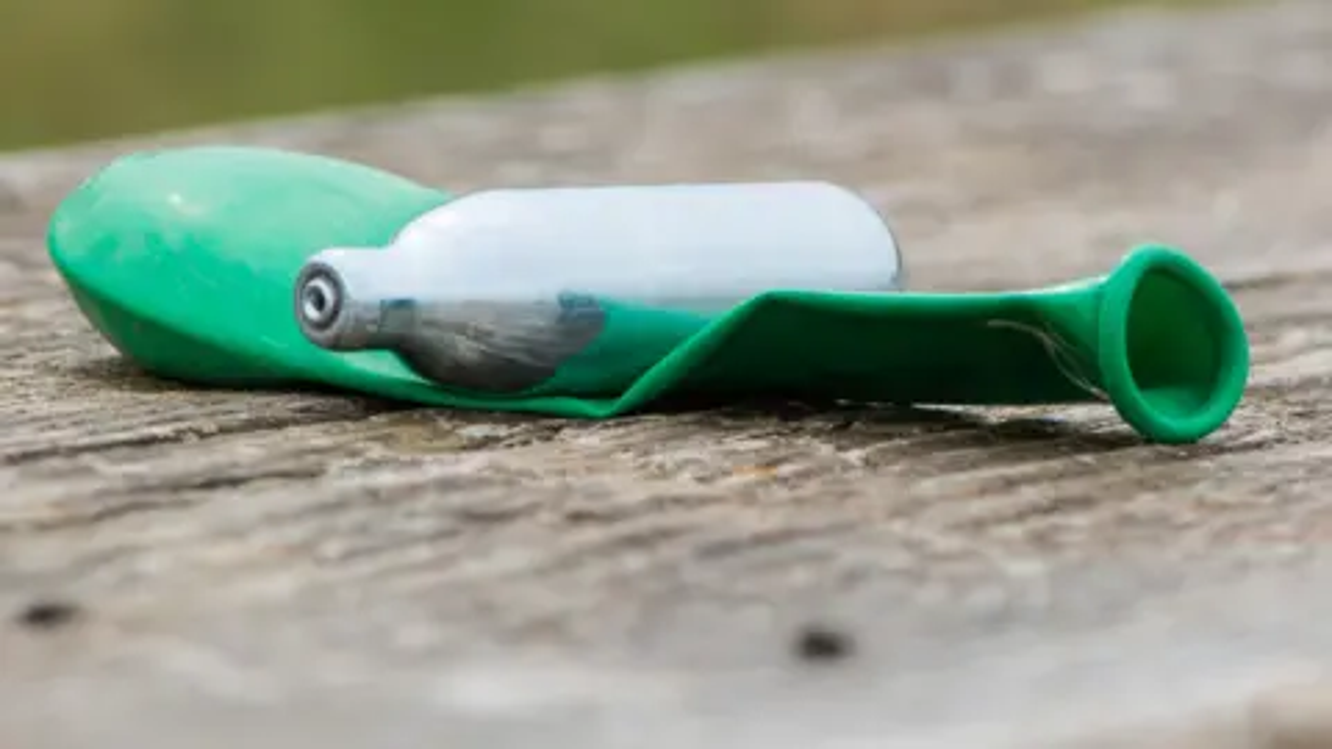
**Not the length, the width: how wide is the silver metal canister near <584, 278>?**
about 21 millimeters

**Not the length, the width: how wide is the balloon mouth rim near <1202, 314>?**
about 19 millimeters

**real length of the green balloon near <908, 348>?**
about 124 millimeters

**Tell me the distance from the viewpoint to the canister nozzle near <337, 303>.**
about 403 millimeters

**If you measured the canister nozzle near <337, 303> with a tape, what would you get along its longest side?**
about 10 millimeters

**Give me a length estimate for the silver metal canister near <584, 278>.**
about 62 millimeters

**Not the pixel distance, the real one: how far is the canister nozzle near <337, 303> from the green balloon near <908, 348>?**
about 58 millimeters

